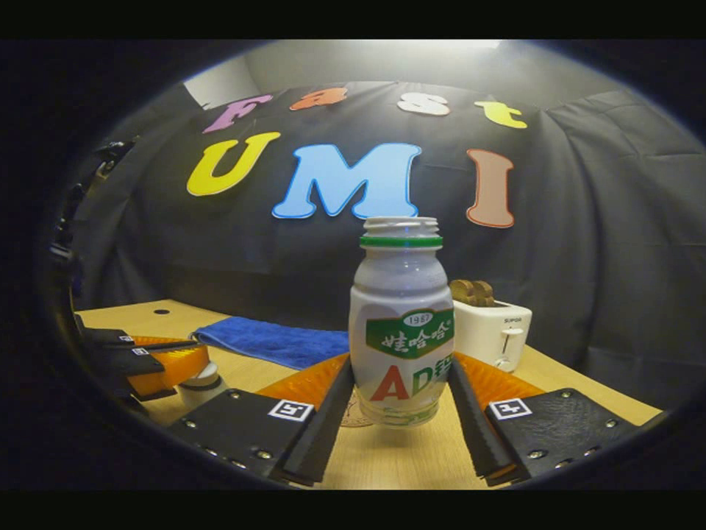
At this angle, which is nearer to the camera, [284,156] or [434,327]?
[434,327]

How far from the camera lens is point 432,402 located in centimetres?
10.9

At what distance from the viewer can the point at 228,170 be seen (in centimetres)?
55.6

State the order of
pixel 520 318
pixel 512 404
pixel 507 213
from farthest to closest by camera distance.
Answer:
1. pixel 507 213
2. pixel 520 318
3. pixel 512 404

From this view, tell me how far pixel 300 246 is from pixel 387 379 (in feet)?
1.564

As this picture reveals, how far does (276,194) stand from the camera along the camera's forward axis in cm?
53.5

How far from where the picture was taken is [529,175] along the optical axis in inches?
17.54

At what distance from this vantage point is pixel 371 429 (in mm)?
186

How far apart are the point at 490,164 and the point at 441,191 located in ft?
0.649

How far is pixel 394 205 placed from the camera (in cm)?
50.9

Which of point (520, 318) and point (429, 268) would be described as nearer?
point (429, 268)

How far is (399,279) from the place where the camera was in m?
0.098

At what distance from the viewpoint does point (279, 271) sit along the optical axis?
1.807 feet

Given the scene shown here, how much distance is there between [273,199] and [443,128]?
1.717 ft

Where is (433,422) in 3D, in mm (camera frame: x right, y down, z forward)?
(91, 220, 190)

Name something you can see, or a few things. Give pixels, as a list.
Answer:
- water bottle (401,324)
- white teapot (202,383)

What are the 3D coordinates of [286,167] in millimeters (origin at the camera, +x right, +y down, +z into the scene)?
(-192, -303, 528)

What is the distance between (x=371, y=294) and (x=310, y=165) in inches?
21.22
